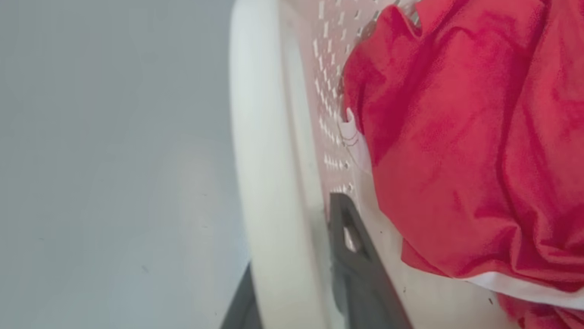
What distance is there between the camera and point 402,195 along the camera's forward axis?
0.540ft

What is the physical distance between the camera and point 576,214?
14.4 centimetres

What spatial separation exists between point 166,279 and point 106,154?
88 mm

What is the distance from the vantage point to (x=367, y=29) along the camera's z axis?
0.152 m

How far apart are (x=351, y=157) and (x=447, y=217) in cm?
5.1

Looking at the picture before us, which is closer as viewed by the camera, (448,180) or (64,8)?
(448,180)

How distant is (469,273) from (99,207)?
0.688 ft

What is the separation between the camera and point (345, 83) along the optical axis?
0.160 metres

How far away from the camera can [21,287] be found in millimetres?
238

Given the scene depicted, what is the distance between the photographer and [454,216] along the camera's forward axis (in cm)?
16.2

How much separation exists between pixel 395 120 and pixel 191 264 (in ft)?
0.493

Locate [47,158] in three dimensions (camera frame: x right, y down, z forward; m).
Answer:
(-0.161, -0.004, 0.249)

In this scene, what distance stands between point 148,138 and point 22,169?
0.280ft

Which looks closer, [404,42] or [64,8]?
[404,42]

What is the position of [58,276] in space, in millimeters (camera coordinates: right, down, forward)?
(-143, 68, 235)

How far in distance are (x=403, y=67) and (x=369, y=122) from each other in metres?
0.029

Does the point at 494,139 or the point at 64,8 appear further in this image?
the point at 64,8

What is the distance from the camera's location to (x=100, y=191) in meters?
0.232

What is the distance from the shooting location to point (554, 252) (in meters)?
0.149

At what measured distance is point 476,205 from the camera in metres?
0.161

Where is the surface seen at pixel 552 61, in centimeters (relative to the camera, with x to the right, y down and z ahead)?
(10.5, -4.2, 13.8)
